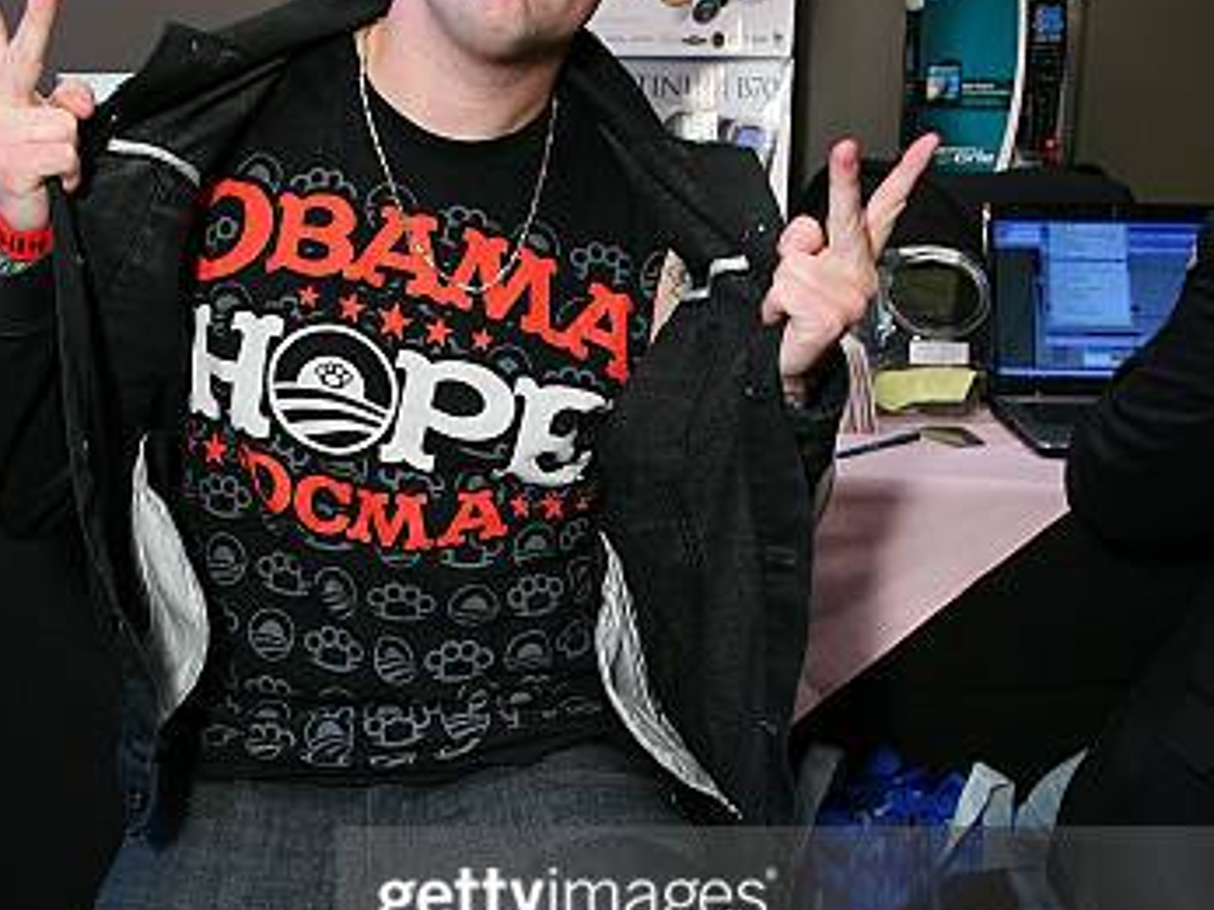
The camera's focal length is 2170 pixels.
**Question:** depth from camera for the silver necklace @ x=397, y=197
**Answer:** 1.68 metres

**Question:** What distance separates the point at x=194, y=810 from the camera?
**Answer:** 1.74 metres

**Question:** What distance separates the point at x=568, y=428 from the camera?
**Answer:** 1.69 metres

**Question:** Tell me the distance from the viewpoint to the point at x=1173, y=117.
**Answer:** 2.78 metres

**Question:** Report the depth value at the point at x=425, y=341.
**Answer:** 1.67 metres

